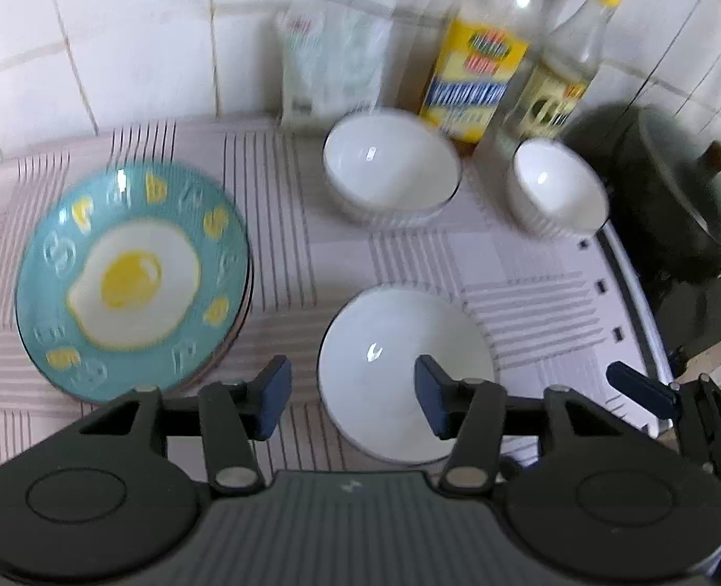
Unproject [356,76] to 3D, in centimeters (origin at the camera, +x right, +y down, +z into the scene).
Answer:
(-0.2, -20.1, 32.5)

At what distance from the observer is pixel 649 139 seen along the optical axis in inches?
14.48

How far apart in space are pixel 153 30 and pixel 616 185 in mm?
591

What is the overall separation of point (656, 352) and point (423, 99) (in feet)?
1.276

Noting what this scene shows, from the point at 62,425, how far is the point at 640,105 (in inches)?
33.40

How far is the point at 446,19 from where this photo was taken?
327mm

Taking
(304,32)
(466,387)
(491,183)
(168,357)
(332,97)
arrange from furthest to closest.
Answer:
(491,183), (332,97), (304,32), (168,357), (466,387)

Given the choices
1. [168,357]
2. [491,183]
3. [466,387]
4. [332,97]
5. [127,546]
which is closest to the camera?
[127,546]

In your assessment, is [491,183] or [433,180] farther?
[491,183]

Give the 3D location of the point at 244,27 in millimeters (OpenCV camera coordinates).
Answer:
(-108, -251, 298)

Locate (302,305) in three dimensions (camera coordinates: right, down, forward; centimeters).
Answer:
(-4.6, 1.0, 31.3)

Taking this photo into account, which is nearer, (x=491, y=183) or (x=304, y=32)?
(x=304, y=32)

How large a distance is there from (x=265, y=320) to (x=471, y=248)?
7.98 inches

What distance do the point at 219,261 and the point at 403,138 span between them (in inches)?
7.94

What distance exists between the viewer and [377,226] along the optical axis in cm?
32.2

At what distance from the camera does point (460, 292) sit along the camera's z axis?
1.124 ft

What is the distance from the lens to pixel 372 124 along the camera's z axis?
33.8 cm

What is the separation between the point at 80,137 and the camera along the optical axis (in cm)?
34.1

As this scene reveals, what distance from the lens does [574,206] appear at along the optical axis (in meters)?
0.387

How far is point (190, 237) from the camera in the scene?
0.955ft

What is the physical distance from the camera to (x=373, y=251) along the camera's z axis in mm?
345

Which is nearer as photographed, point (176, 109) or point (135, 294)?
point (135, 294)

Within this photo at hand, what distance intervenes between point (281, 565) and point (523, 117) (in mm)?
458
